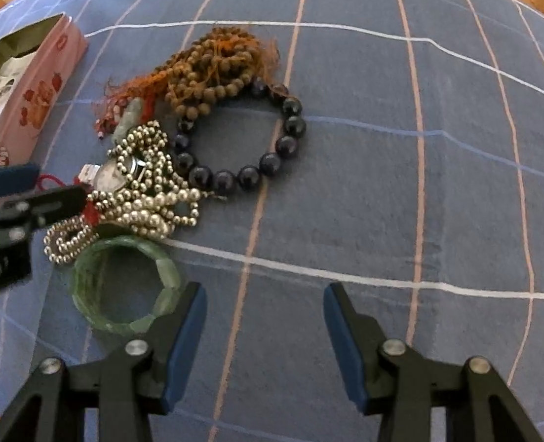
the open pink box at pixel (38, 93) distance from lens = 184 mm.
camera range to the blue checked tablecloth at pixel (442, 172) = 160 mm.
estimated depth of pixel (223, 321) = 148 mm.
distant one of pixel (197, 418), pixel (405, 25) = Pixel (405, 25).
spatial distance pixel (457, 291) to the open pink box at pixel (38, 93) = 339 mm.
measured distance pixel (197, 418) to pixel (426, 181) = 184 mm.
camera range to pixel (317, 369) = 138 mm.
